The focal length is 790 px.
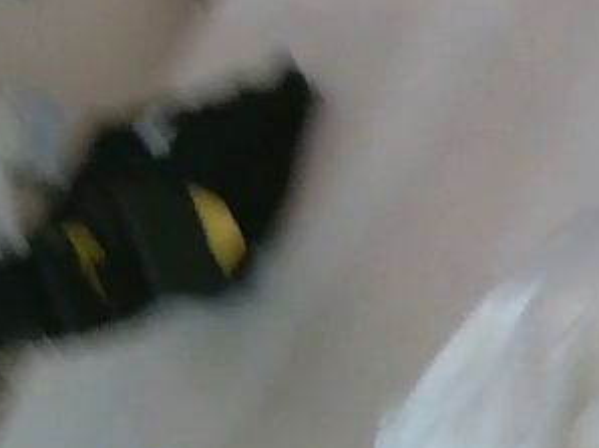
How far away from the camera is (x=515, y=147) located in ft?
1.378

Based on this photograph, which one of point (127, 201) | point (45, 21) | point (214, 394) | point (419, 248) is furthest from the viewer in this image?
point (45, 21)

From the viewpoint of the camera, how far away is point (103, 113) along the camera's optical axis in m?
0.801

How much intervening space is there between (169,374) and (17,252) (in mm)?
186

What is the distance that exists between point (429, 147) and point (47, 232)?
0.215m

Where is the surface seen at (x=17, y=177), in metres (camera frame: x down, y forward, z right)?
(-0.022, 0.402, -0.134)

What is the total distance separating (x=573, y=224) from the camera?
0.372 meters

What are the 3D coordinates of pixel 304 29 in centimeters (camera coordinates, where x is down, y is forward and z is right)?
(-15.1, 61.9, 0.5)

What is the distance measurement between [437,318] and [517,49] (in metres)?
0.166

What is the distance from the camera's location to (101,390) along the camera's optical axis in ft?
1.978

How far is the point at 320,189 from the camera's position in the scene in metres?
0.522

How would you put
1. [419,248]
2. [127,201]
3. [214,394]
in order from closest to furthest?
1. [127,201]
2. [419,248]
3. [214,394]

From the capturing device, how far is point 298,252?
0.512m

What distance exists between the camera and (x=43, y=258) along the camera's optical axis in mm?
385

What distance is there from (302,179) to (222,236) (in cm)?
14.3

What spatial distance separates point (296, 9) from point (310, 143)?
0.148m

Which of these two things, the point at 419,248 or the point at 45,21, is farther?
the point at 45,21

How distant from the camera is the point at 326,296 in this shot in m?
0.476

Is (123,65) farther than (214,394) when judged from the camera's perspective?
Yes

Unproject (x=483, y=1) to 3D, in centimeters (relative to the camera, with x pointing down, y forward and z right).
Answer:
(-14.1, 48.8, 11.6)

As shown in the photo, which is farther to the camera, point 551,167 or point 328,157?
point 328,157

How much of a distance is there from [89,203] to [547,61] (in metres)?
0.253

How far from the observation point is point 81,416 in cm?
60.6
